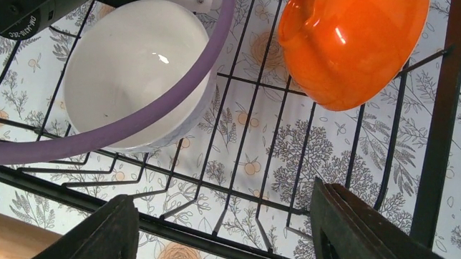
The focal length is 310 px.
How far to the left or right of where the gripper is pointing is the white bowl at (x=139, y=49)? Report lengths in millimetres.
70 mm to the left.

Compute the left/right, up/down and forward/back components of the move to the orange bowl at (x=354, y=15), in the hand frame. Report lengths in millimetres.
81 mm to the right, 39 mm up, 127 mm forward.

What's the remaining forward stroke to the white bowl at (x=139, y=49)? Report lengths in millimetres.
Roughly 177 mm.

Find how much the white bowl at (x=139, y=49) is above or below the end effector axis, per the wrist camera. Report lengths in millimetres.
2 mm up.

